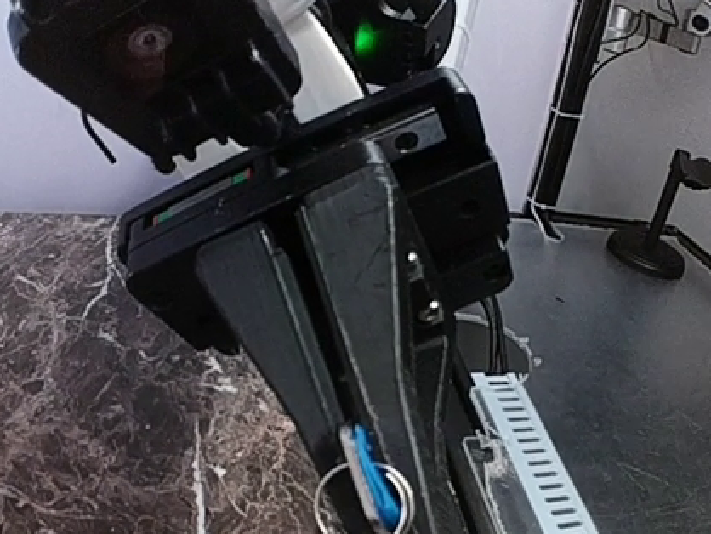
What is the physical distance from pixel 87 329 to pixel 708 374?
563mm

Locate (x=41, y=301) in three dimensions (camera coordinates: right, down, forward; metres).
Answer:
(-0.270, 0.028, 0.453)

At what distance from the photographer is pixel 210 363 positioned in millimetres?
422

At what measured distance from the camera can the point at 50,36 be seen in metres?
0.071

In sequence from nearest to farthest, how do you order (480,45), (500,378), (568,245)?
(500,378)
(480,45)
(568,245)

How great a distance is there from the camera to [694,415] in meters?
0.432

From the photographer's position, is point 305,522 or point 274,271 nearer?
point 274,271

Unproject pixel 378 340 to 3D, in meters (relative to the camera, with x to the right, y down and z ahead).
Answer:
(0.004, 0.014, 0.113)

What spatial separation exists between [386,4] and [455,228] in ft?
0.374

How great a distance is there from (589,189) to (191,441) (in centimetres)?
83.0

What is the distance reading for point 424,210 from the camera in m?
0.149

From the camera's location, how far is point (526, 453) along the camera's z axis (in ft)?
1.237

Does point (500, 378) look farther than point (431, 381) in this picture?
Yes

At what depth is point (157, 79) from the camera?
89 millimetres

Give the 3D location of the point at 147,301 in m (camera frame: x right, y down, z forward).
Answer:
(-0.054, 0.009, 0.145)

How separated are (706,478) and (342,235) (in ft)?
1.306

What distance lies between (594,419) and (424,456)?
1.189 ft

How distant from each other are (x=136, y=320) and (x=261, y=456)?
0.574 ft

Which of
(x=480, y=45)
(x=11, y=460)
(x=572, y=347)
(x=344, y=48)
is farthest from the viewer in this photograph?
(x=480, y=45)

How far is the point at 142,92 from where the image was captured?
3.56 inches

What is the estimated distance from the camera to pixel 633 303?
59.6cm

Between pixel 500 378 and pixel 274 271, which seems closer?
pixel 274 271

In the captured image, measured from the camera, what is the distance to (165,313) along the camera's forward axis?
0.495ft
